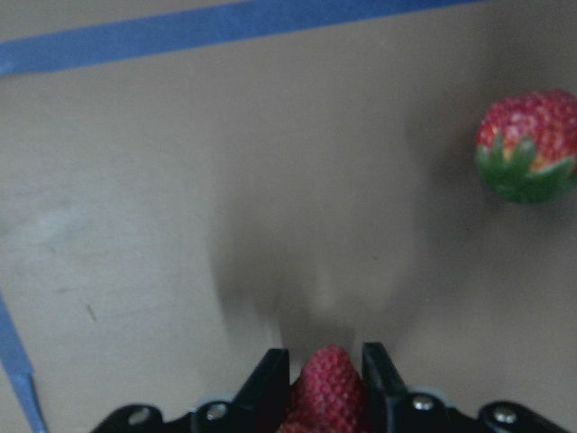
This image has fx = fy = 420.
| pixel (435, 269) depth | 15.3 cm. |
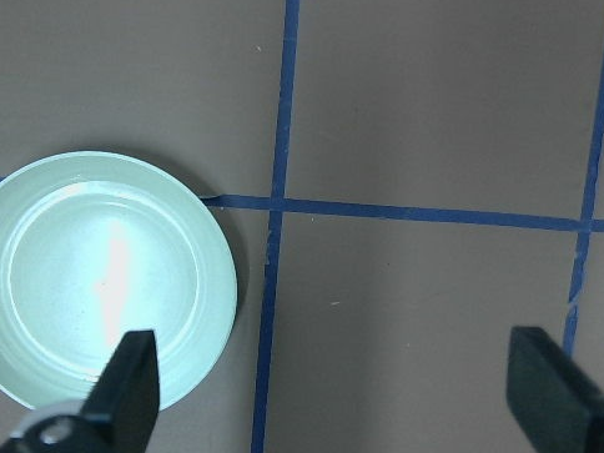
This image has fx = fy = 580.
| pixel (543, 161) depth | 44.6 cm. |
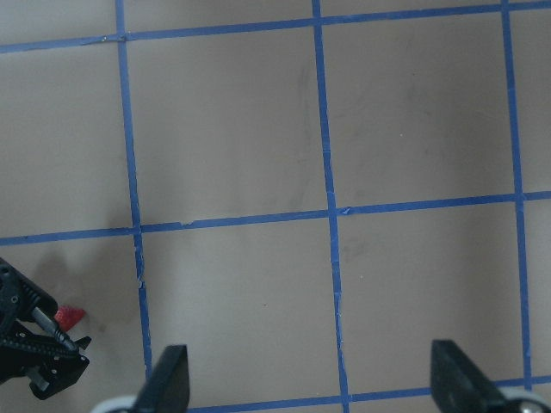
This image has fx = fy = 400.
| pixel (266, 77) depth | 48.5 cm. |
